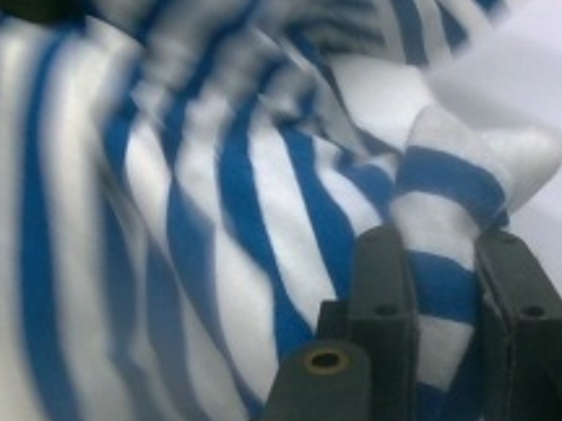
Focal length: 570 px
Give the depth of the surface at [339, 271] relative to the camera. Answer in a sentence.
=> That's 9.7 cm.
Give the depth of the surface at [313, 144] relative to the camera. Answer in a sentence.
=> That's 13.7 cm.
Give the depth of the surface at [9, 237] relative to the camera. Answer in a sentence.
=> That's 12.5 cm.
